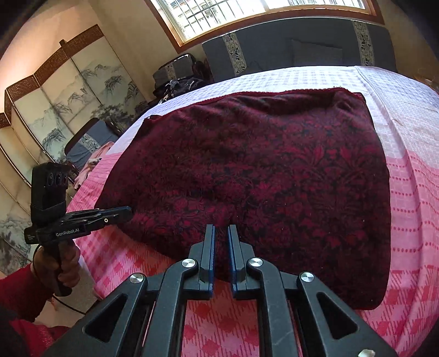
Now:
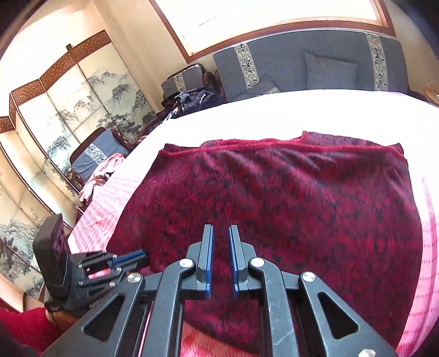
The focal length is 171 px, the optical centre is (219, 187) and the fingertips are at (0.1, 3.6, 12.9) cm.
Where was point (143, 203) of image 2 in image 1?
[128, 163]
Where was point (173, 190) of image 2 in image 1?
[154, 145]
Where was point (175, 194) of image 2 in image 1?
[156, 149]
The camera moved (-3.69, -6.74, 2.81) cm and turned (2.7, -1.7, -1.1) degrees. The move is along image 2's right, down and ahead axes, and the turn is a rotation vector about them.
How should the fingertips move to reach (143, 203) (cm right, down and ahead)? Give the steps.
Same point in image 1: (128, 163)
Lens distortion: too large to triangulate
Estimated depth: about 24.7 cm
Right of the camera: about -11.9 cm
Down from the camera: about 2.6 cm
From the fingertips = (right, down, depth) - fingertips = (-11.9, 2.6, 24.7) - (0.1, 3.6, 12.9) = (-12.0, -1.0, 11.8) cm
If I closed now, would that point be between the fingertips? no
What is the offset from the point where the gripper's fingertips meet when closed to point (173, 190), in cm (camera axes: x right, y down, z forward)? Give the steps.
Same point in image 1: (154, 145)
Lens distortion: too large to triangulate
Estimated depth: about 23.1 cm
Right of the camera: about -6.4 cm
Down from the camera: about 0.5 cm
From the fingertips = (right, down, depth) - fingertips = (-6.4, 0.5, 23.1) - (0.1, 3.6, 12.9) = (-6.5, -3.1, 10.2) cm
If I closed now, would that point be between the fingertips? no
